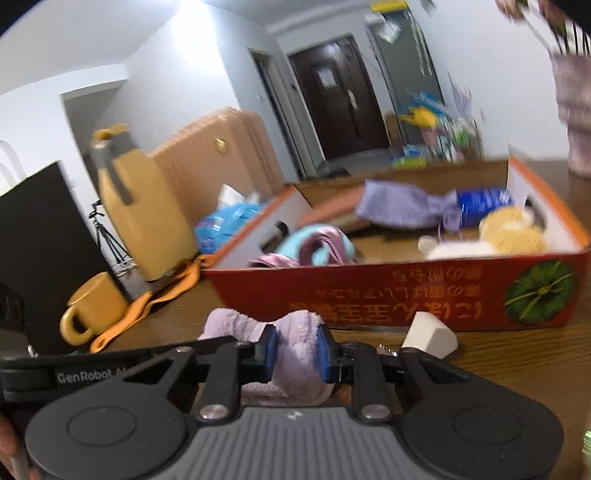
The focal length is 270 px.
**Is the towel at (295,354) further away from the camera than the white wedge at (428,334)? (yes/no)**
No

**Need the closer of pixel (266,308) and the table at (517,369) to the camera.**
The table at (517,369), I think.

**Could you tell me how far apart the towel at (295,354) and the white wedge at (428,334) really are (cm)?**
About 8.8 centimeters, straight-line.

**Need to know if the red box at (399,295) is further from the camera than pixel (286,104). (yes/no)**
No

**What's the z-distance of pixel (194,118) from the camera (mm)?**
Its depth is about 2563 millimeters.

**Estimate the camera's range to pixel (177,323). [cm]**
Around 33.5 centimeters.

